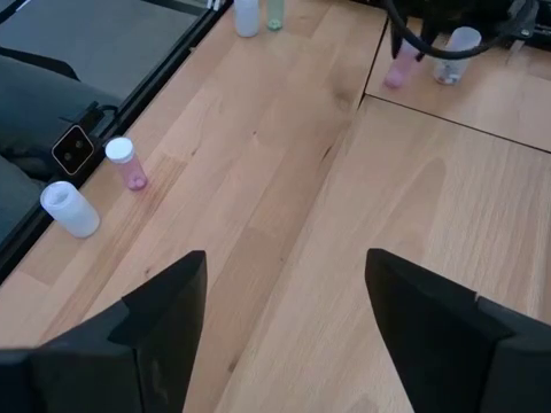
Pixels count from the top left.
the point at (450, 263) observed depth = 31.8cm
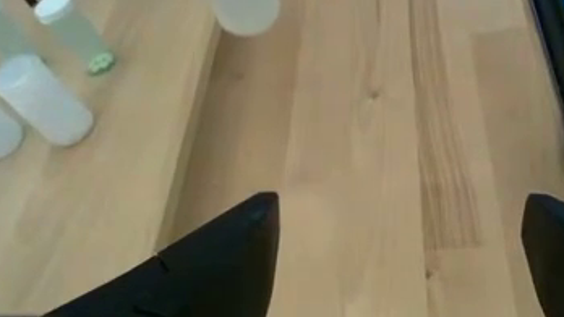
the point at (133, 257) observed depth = 31.4cm
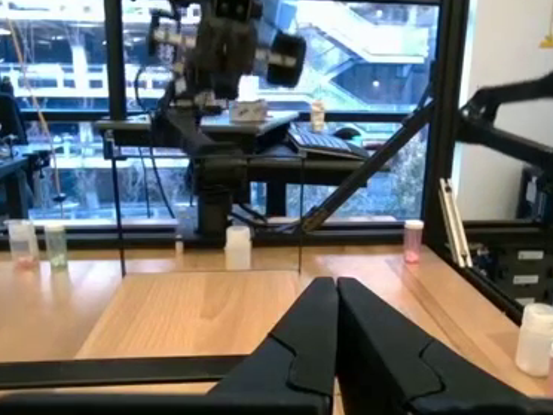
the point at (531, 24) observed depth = 242.1cm
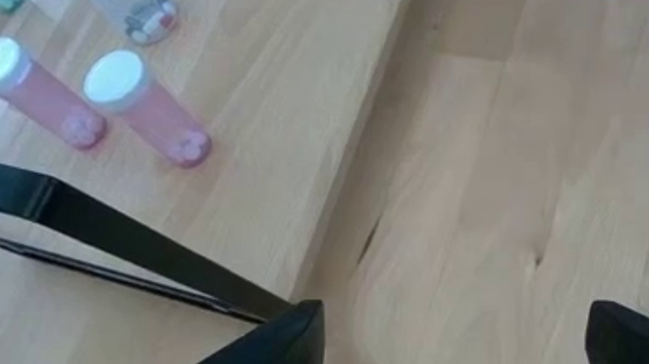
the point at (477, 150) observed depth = 30.4cm
